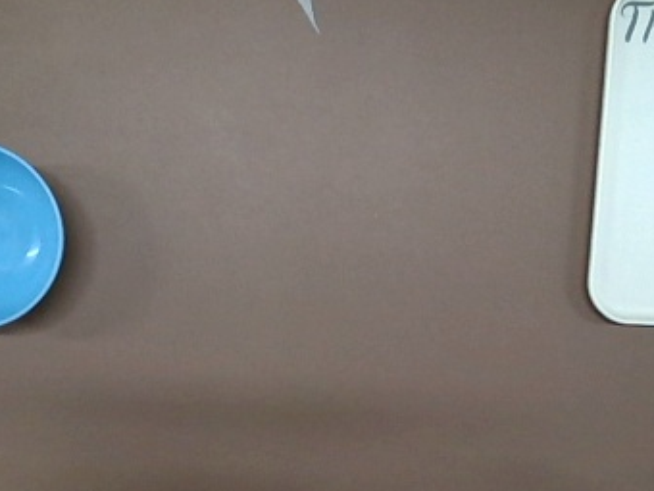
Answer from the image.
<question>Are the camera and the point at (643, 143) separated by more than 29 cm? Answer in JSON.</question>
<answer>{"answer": true}</answer>
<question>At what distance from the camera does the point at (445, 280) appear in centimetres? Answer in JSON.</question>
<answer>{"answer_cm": 59.5}</answer>
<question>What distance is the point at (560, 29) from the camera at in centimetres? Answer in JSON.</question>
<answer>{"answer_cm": 60.2}</answer>
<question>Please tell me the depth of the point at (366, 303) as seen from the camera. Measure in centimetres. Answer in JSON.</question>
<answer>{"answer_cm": 59.1}</answer>
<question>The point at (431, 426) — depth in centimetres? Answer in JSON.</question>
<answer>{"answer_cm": 59.4}</answer>
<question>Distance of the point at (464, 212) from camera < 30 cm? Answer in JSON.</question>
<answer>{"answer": false}</answer>
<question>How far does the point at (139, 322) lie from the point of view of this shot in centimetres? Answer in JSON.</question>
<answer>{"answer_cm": 57.7}</answer>
